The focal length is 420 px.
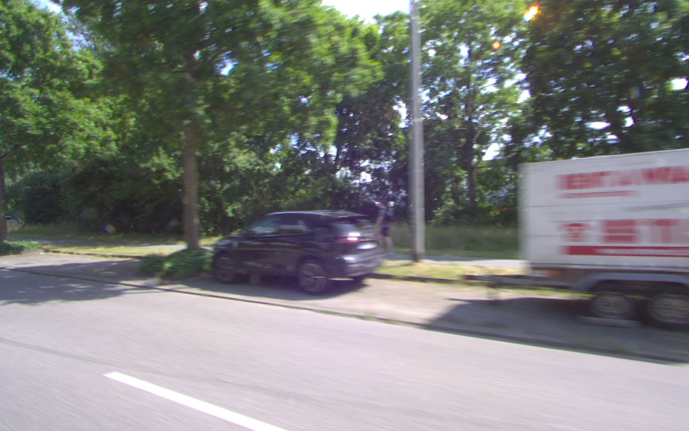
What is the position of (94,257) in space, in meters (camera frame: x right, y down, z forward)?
(-9.67, 1.57, 16.93)

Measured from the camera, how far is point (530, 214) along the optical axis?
6433 millimetres

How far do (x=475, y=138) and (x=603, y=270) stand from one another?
74.9ft

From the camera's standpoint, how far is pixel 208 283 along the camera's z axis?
10.3 metres

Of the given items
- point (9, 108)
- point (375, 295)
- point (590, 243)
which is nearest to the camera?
point (590, 243)

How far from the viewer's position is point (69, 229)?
34.1 meters

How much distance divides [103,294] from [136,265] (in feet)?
16.4

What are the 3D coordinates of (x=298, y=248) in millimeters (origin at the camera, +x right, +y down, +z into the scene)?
(-936, 648, 8679)

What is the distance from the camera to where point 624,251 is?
5.73 m

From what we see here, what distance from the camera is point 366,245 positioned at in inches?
351

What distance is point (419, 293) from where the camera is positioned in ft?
27.5

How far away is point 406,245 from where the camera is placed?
16030 millimetres

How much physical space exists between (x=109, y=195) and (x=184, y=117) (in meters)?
19.5

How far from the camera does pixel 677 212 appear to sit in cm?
536

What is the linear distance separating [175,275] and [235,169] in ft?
47.0

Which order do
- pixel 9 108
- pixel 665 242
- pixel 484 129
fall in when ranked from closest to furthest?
pixel 665 242 → pixel 9 108 → pixel 484 129

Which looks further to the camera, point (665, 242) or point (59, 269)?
point (59, 269)

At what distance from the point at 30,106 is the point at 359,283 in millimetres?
16891

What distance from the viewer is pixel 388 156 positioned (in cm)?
3062

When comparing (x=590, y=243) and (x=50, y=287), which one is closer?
(x=590, y=243)

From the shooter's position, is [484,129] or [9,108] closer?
[9,108]

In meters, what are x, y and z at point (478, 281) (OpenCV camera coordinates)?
(2.45, 1.16, 7.61)

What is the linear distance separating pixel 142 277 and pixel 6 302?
3257 mm
